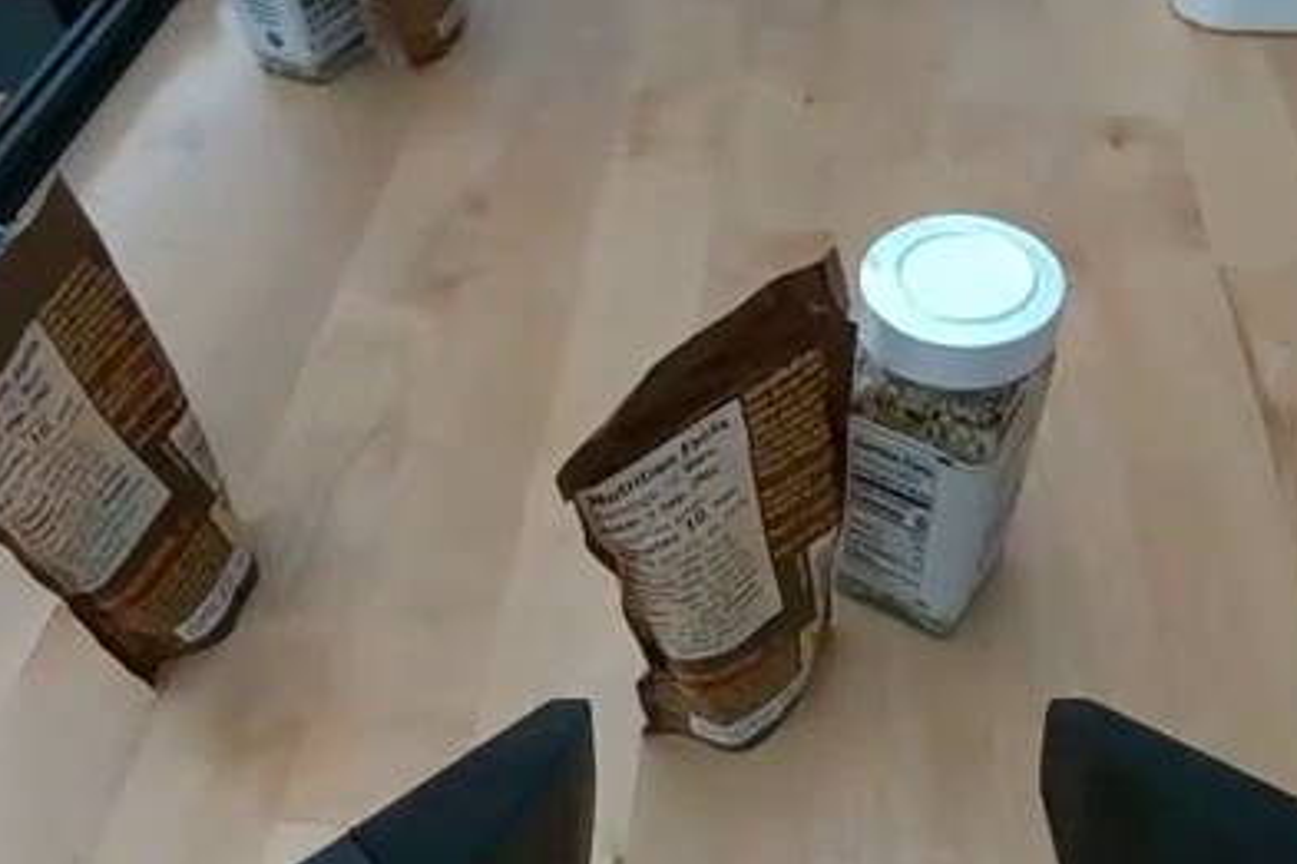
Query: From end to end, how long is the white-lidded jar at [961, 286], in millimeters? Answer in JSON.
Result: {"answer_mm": 106}
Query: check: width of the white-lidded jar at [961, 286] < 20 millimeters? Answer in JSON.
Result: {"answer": false}
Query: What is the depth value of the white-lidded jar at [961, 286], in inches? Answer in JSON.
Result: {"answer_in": 9.0}
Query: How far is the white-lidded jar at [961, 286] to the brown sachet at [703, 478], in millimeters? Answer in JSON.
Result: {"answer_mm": 70}
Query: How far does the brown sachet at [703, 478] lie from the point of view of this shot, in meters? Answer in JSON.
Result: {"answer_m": 0.221}
